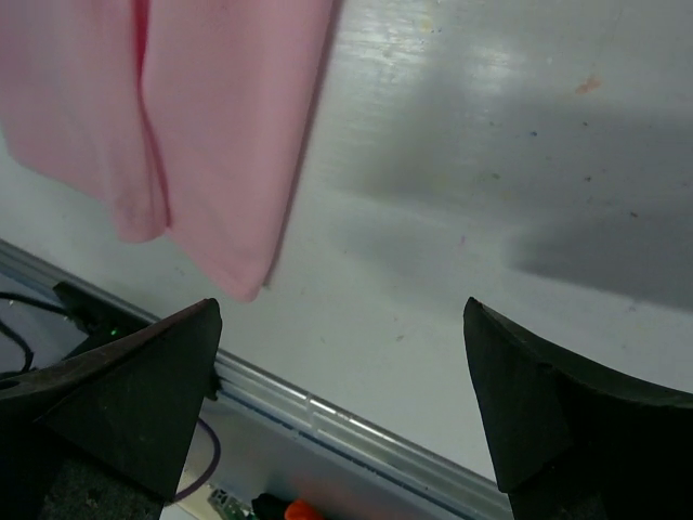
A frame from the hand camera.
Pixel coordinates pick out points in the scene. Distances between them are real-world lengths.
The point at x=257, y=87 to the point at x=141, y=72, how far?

6.5 centimetres

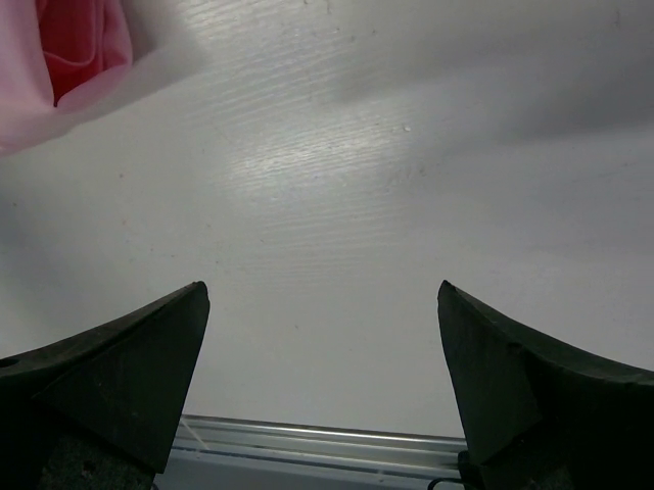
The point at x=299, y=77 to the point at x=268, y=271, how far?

13.6 centimetres

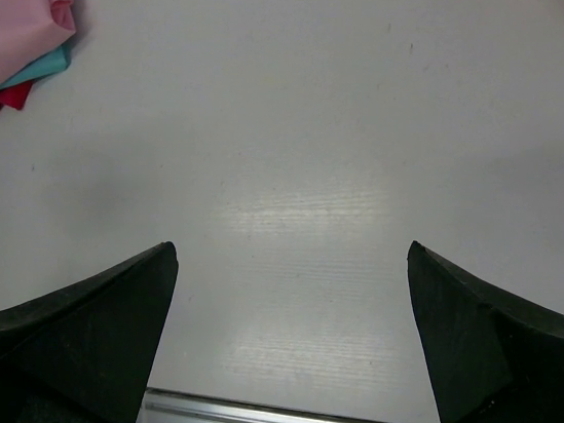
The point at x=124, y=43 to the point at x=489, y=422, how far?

66.5 centimetres

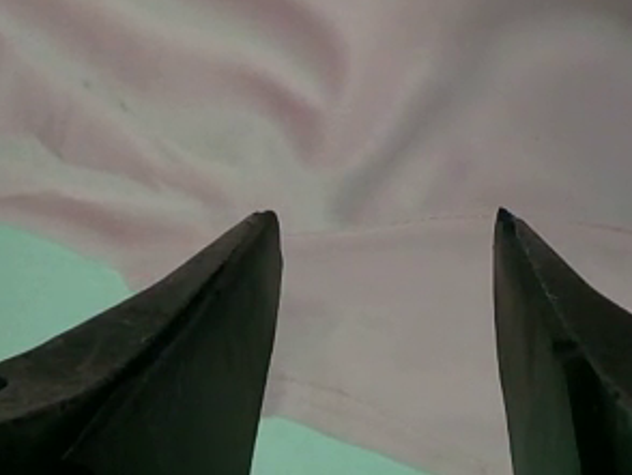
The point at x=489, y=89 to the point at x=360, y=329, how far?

9.0 centimetres

